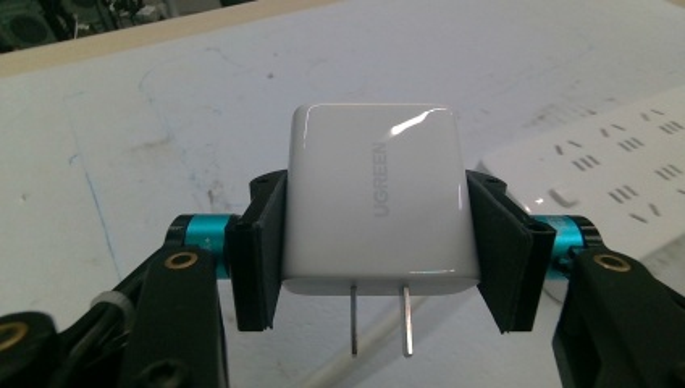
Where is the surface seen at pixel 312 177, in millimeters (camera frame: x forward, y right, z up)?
(95, -8, 5)

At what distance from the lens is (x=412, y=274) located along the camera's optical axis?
0.085 m

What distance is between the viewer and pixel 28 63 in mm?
281

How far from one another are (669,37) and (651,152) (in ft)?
0.904

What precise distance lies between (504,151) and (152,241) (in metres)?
0.204

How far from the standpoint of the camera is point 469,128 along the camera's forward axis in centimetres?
26.3

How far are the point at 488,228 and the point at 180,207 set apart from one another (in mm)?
174

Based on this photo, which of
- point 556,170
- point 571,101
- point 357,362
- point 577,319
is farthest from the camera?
point 571,101

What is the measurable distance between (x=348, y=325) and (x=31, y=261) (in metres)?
0.163

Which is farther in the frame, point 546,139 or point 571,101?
point 571,101

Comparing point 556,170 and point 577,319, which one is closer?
point 577,319

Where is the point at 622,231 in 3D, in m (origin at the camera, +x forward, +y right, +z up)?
(0.175, 0.141, -0.019)

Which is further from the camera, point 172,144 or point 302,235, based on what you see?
point 172,144

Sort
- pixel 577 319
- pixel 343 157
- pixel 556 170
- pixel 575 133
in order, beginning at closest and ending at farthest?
pixel 577 319 → pixel 343 157 → pixel 556 170 → pixel 575 133

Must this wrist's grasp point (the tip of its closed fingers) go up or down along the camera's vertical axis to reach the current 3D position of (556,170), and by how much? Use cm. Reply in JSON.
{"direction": "up", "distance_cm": 2.1}

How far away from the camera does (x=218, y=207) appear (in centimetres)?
20.3

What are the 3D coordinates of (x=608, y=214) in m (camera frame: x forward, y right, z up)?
(0.182, 0.139, -0.010)

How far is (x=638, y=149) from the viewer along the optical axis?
0.216 meters

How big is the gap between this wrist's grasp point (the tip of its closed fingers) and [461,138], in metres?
0.168

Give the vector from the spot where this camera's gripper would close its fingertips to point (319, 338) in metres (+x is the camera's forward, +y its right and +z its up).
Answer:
(0.048, -0.021, -0.059)

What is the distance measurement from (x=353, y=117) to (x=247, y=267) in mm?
54

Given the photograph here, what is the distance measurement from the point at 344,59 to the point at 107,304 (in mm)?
287

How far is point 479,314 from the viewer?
174mm

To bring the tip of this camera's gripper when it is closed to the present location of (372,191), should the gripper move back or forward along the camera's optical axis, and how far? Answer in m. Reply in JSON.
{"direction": "back", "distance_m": 0.020}

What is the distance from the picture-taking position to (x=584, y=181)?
0.195m

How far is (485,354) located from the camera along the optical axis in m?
0.162

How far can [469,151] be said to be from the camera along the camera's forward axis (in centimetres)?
24.7
